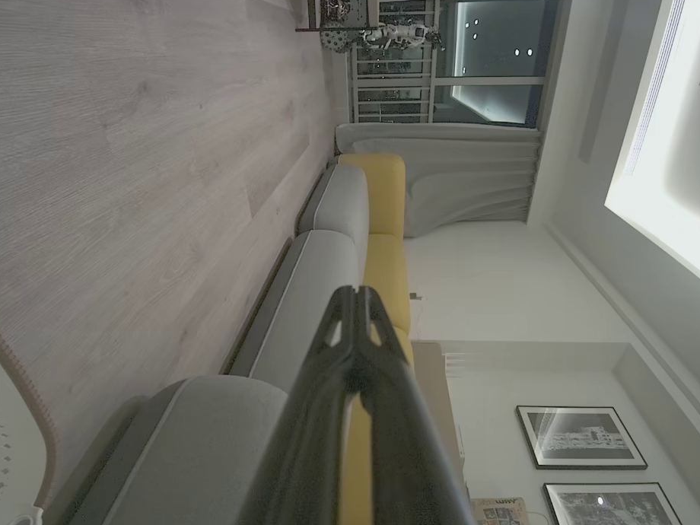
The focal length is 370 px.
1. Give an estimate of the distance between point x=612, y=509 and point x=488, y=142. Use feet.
10.1
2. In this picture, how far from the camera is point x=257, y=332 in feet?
4.1
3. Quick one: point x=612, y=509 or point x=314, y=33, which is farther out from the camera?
point x=314, y=33
